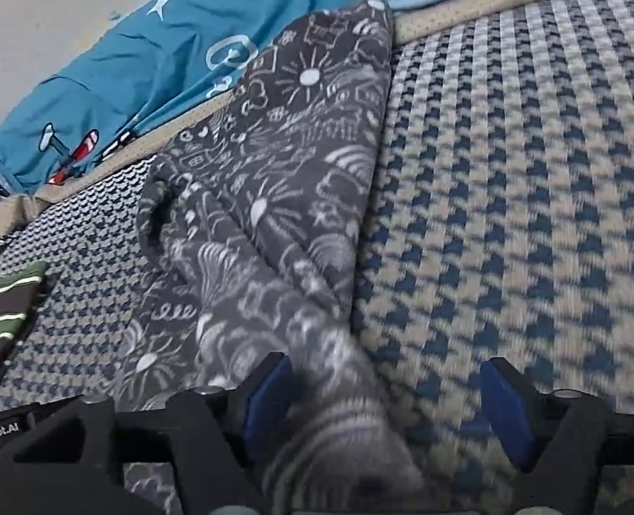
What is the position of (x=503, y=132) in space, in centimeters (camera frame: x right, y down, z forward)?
(11.8, -8.0, 31.0)

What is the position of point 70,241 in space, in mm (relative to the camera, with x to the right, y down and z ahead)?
(-322, -19, 622)

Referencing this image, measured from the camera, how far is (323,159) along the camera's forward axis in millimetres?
315

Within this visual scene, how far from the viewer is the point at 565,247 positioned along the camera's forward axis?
0.744 ft

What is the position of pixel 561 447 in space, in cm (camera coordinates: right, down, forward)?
(3.7, 3.0, 7.1)

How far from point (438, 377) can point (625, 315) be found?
3.32 inches

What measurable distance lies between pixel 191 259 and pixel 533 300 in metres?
0.198

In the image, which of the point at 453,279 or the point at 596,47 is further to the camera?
the point at 596,47

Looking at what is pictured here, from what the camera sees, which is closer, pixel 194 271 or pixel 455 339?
pixel 455 339

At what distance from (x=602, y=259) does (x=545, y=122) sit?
4.74 inches

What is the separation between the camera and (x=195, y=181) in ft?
1.237

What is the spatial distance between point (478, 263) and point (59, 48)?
32.66 inches

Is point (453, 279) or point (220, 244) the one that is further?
point (220, 244)

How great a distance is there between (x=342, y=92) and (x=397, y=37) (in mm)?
149

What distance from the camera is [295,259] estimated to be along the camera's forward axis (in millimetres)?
269

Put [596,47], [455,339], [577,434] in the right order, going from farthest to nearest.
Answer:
[596,47] > [455,339] > [577,434]

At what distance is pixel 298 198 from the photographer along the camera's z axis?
296 millimetres

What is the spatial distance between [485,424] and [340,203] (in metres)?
0.151

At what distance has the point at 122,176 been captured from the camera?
2.229ft

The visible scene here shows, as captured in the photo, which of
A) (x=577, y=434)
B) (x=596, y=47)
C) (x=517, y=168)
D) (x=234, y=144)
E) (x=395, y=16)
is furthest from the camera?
(x=395, y=16)

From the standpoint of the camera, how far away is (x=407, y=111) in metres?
0.384

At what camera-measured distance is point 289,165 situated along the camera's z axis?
0.322 m

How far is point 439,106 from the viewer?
365mm
